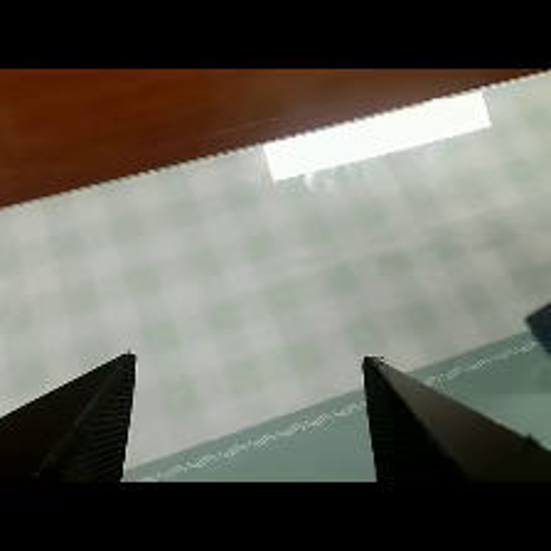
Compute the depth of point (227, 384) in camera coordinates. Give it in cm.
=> about 68.1 cm
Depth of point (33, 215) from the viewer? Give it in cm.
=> about 75.8 cm
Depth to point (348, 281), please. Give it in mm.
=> about 747 mm
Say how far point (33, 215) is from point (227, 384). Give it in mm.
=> about 335 mm
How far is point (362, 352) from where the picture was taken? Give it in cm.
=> about 70.8 cm
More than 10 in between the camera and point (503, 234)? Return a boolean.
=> true
